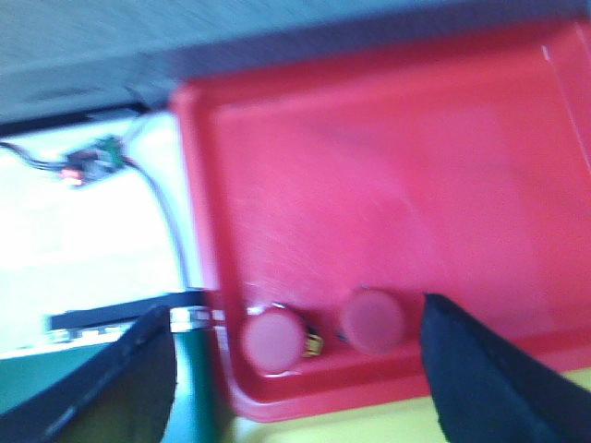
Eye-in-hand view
**which way from the jaws is the red tray seen at (407,171) in the image, right or left?
1) left 2) right**
2

**In this photo, is the red-capped push button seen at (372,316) on the left or the right side of the gripper?
1) left 2) right**
2

**As the frame is displayed, does the red-capped push button sit down or up from the red tray seen at (407,171)?
1) up 2) down**
2

**Would the gripper fingertips undershoot the red tray seen at (407,171) given a forward move of 13 cm?
1) Yes 2) No**
1

